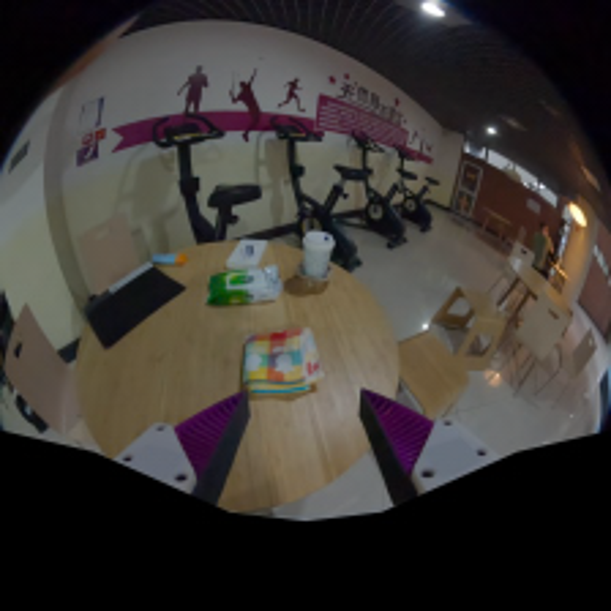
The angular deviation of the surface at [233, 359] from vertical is 90 degrees.
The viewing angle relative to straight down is 50 degrees.
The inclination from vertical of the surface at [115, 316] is 85 degrees.
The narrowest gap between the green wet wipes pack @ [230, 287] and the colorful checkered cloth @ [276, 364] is 157 mm.
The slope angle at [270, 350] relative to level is 12 degrees.
